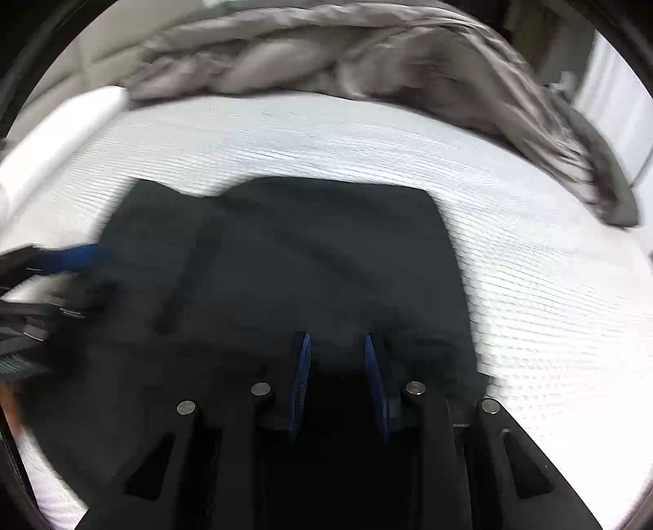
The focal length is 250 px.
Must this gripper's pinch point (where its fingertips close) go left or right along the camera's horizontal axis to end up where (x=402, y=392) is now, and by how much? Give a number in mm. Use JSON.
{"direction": "right", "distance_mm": 22}

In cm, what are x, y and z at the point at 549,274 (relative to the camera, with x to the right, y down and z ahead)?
(23.5, -0.2, 19.7)

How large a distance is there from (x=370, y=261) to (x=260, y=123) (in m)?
0.30

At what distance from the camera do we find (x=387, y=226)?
0.19 meters

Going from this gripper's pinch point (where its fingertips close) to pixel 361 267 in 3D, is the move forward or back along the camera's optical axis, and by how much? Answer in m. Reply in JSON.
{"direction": "forward", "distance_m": 0.037}

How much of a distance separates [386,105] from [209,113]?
351 millimetres

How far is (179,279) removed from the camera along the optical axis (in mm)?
144

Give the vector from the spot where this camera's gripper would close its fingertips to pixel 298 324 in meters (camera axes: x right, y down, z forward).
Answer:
(-0.021, -0.010, 0.008)

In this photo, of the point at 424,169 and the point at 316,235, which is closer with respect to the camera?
the point at 316,235

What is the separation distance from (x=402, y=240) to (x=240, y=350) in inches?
5.40

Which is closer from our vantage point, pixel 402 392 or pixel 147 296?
pixel 402 392

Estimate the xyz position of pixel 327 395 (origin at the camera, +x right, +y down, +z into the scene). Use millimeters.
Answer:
(-4, 59, 115)

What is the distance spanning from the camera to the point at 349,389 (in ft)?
0.39

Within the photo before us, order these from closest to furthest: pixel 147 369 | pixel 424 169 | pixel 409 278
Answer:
1. pixel 147 369
2. pixel 409 278
3. pixel 424 169

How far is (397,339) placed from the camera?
0.452 feet

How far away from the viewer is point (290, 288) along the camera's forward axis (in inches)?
5.96

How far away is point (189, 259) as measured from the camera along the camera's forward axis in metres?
0.15

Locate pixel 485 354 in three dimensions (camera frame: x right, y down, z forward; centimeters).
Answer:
(10.0, 5.1, 13.7)

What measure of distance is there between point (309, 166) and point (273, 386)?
0.765 feet

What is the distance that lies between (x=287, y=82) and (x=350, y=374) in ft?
1.81

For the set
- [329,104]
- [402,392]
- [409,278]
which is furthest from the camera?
[329,104]

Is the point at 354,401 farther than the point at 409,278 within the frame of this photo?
No

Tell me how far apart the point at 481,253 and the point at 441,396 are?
163mm

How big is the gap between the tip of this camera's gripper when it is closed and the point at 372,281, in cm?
5.1

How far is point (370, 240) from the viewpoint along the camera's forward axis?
18.1 cm

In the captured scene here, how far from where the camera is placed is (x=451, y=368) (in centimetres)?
13.2

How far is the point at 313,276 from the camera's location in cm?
15.8
